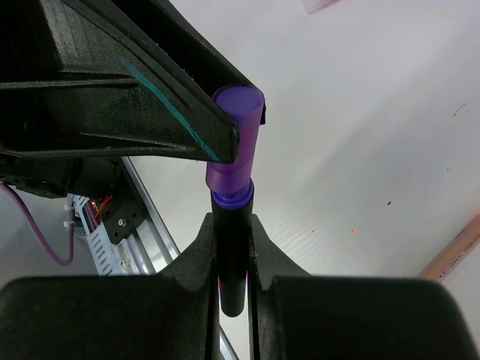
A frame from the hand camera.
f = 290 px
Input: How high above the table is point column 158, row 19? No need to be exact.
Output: About 23 cm.
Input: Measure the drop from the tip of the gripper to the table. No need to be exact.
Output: About 15 cm.
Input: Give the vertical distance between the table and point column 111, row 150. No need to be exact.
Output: About 23 cm.
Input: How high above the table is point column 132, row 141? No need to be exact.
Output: About 22 cm.
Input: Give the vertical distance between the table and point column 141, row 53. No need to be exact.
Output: About 24 cm.
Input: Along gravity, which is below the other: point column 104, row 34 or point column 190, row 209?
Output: Point column 190, row 209.
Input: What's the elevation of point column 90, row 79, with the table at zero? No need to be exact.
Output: About 24 cm.
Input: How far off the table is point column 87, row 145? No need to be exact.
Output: About 23 cm.
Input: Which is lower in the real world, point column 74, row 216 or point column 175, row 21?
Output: Point column 74, row 216.
